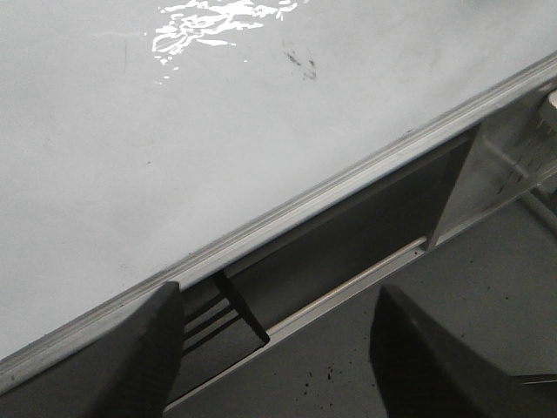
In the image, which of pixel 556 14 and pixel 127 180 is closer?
pixel 127 180

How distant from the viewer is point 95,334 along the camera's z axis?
0.274 m

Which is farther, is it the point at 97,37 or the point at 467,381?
the point at 97,37

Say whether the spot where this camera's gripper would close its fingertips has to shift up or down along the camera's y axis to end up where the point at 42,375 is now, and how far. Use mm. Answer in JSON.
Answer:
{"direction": "down", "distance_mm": 84}

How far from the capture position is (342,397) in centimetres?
99.8

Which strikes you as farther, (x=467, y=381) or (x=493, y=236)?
(x=493, y=236)

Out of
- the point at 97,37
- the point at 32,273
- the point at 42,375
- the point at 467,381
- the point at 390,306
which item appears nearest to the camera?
the point at 467,381

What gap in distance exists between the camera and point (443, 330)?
8.9cm

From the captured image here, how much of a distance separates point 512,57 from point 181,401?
0.612 m

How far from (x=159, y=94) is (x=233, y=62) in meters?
0.047

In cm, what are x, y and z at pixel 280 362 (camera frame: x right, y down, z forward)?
(0.4, 42.2, 106.5)

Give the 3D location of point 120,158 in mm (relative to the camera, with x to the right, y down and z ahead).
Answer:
(-91, -19, 248)

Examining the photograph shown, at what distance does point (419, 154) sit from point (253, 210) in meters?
0.126

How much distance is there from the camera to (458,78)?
0.309 metres

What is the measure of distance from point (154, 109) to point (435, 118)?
19.7 centimetres

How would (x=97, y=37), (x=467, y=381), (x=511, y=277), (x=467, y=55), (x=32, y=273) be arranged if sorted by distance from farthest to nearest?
(x=511, y=277) → (x=467, y=55) → (x=32, y=273) → (x=97, y=37) → (x=467, y=381)

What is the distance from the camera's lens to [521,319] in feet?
3.503

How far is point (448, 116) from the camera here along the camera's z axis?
0.315 m

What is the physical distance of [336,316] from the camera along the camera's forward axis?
1105mm

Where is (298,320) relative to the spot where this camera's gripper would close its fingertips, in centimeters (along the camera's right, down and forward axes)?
(3.1, 16.2, 53.9)

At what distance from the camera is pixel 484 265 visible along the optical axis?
1.150 metres

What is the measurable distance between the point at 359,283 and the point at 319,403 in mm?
467

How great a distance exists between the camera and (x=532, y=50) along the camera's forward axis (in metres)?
0.322

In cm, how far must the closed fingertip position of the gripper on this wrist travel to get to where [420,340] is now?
4.3

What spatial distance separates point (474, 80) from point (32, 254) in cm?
31.3

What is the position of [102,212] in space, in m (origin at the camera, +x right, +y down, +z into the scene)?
(-0.104, 0.013, 0.255)

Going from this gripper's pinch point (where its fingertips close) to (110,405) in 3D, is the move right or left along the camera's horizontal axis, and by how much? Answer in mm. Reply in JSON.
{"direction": "left", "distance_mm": 25}
